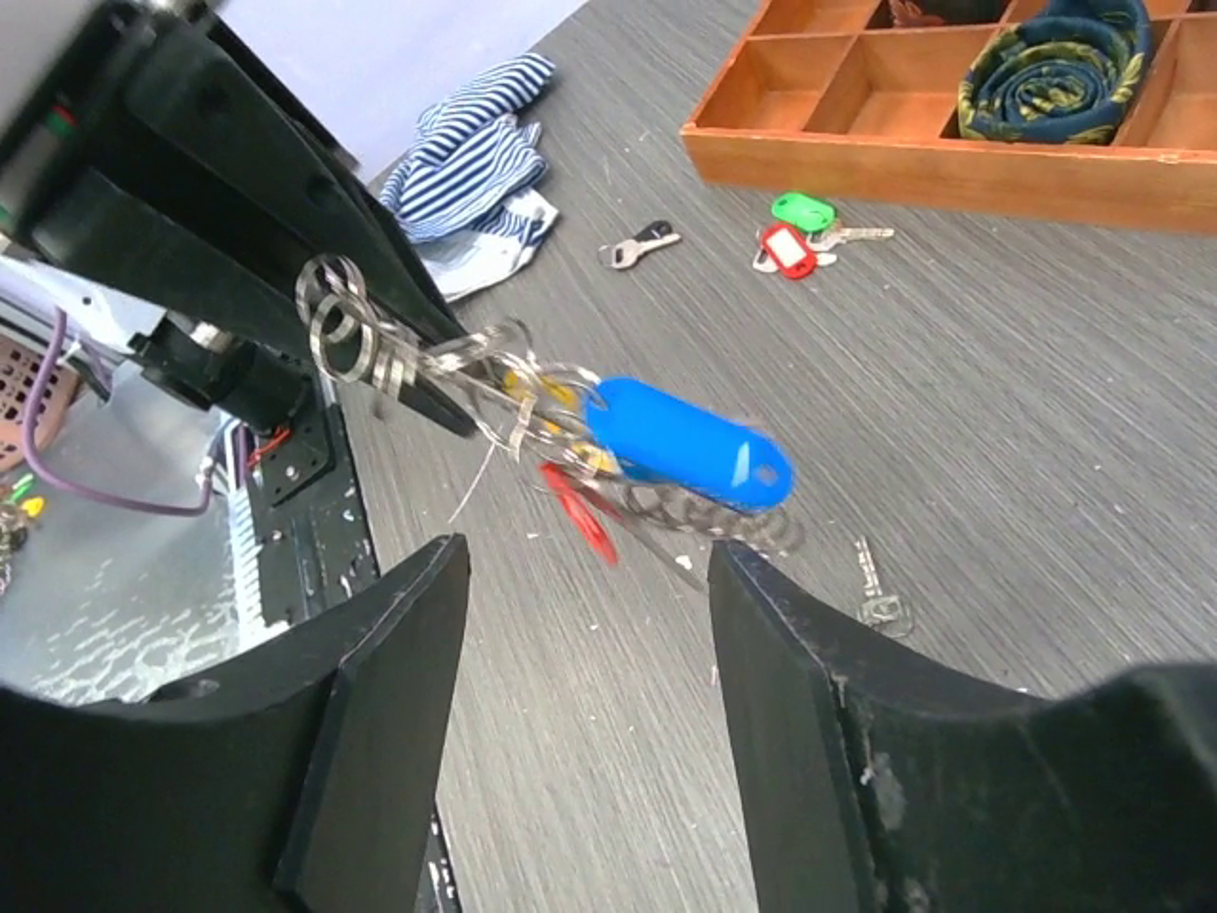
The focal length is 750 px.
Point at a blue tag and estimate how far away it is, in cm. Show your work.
Position in the image: (666, 438)
Endpoints: (587, 408), (787, 495)
Apparent size = √((787 − 587)² + (495 − 408)²) = 218 px
True size ≈ 4.9 cm
Depth = focal length × true size ÷ apparent size = 750 × 4.9 ÷ 218 = 16.9 cm
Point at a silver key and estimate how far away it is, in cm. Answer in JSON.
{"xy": [881, 613], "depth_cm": 35.1}
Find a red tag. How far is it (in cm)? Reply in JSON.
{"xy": [788, 248], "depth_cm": 47.2}
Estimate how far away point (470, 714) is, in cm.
43.6
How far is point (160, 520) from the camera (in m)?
0.684
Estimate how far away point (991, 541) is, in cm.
34.3
